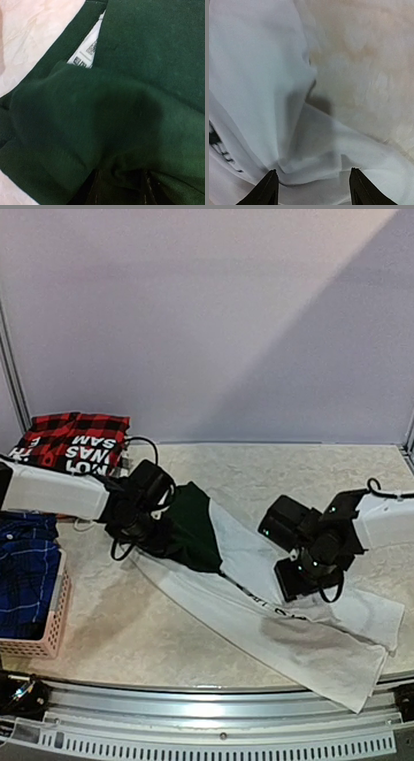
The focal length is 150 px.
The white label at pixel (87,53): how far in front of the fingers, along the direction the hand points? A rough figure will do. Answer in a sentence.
Along the tool axis, the white label at pixel (87,53) sits beyond the tool tip by 2in.
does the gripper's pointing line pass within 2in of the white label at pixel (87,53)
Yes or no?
no
